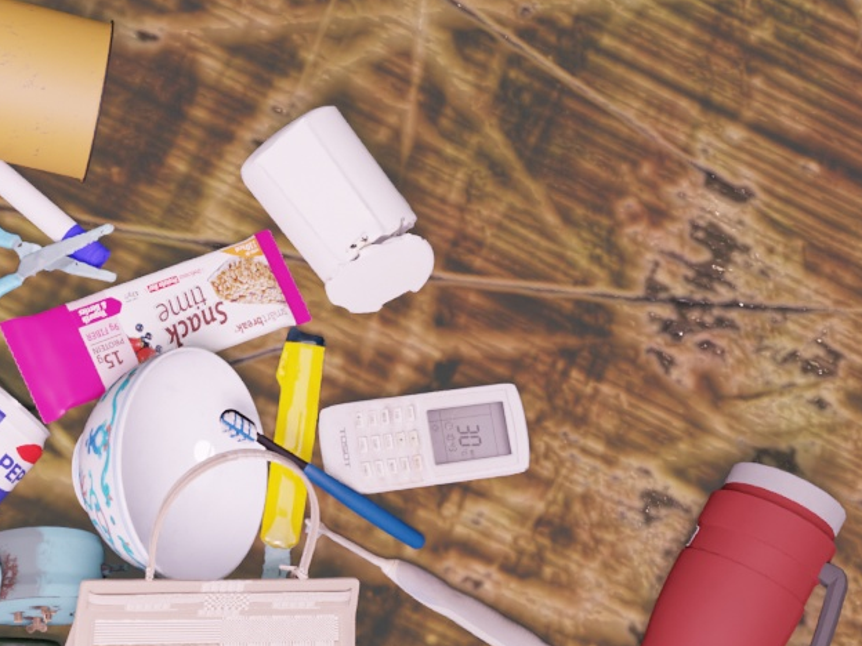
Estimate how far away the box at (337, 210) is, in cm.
81.7
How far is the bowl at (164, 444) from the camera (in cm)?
78.0
